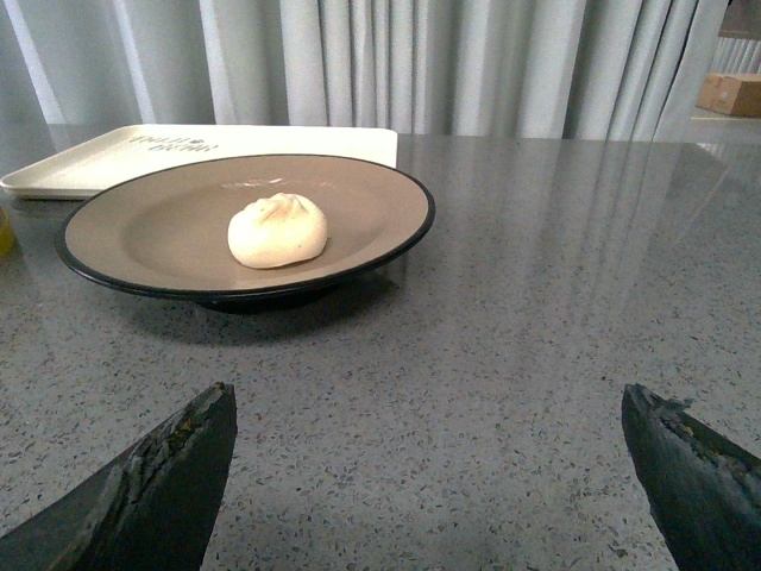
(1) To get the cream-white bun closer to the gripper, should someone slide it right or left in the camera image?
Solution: right
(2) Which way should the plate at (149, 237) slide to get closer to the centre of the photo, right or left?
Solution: right
